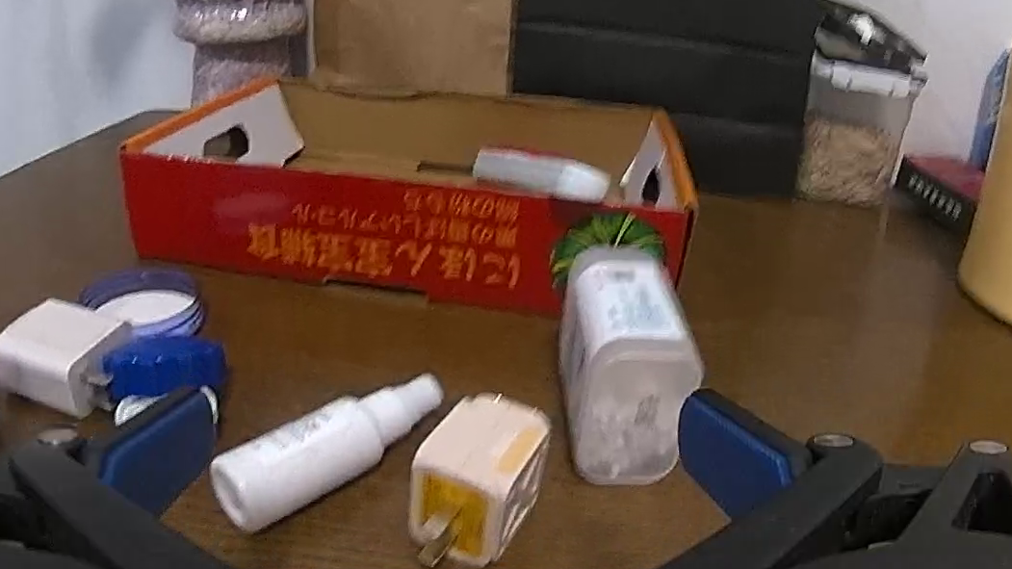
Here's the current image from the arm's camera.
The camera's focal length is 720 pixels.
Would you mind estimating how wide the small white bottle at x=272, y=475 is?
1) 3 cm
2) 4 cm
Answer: 1
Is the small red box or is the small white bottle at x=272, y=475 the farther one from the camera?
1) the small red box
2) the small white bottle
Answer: 1
